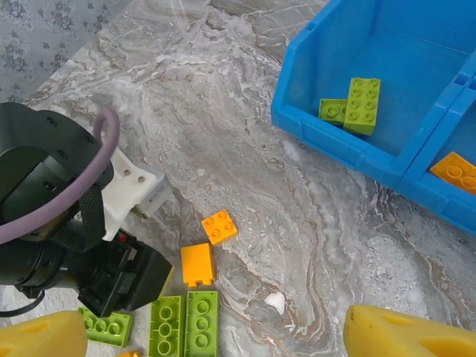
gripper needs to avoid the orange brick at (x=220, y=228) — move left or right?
Left
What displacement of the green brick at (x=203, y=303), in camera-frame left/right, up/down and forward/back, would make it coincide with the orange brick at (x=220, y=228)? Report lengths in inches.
Right 1 inch, up 3 inches and forward 1 inch
